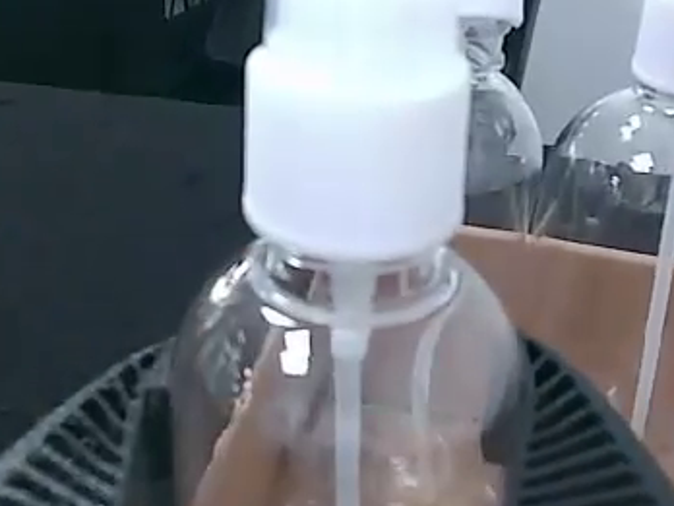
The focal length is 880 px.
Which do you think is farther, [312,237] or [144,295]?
[144,295]

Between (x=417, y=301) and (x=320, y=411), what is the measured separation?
0.017m

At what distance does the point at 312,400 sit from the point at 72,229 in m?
0.166

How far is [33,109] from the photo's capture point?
29.8cm

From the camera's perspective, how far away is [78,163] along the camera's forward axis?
274mm

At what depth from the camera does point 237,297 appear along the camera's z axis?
0.103 m

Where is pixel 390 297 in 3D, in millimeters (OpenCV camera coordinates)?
(6, 5, 96)

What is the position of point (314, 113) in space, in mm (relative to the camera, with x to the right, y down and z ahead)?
(-2, -13, 83)

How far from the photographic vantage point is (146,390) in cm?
11.4

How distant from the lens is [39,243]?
0.793ft

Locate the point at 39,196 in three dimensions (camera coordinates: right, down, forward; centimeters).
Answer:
(-8.9, -1.7, 25.9)

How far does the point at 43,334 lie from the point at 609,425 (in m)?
0.150

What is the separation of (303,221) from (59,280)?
0.159 meters

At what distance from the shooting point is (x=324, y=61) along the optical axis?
0.082 metres

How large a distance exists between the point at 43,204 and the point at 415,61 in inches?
7.81

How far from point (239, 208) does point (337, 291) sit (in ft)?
0.559

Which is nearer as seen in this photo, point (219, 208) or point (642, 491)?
point (642, 491)

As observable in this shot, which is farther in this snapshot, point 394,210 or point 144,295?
point 144,295

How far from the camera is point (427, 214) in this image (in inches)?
3.51

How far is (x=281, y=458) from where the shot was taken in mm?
103

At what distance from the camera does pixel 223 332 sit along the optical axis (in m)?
0.105
